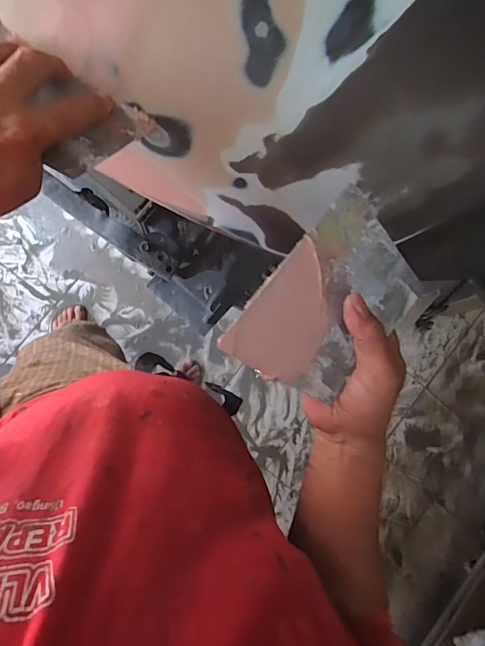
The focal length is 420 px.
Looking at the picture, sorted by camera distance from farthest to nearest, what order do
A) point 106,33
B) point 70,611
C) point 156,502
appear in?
point 106,33 > point 156,502 > point 70,611

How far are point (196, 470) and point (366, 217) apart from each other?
0.223 meters

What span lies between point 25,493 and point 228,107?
32.1 cm

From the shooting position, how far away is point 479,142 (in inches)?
13.56

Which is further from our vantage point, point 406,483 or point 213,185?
point 406,483

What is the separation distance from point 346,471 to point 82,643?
0.764ft

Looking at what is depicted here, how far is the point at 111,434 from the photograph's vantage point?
0.309 metres

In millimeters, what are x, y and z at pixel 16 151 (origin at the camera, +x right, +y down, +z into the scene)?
(-150, -113, 276)

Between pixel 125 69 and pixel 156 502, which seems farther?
pixel 125 69

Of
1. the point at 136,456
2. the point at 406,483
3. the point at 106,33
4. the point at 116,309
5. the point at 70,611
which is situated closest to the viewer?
the point at 70,611

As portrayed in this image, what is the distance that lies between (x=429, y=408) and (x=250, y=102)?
5.537 feet

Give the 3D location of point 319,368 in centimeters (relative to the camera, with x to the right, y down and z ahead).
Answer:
(5.7, 3.3, 30.8)

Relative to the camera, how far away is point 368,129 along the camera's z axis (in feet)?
1.143

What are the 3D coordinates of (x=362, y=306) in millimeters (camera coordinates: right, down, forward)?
(84, -11, 291)

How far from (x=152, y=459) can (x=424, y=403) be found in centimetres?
168.5

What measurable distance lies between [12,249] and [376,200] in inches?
52.61

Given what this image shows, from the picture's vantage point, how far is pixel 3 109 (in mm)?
268

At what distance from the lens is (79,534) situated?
0.693ft

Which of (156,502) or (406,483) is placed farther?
(406,483)

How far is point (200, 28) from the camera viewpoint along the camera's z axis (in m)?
0.329

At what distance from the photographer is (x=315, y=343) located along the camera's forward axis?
305mm

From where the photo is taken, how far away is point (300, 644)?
0.222 meters

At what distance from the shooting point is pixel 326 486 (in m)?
0.357
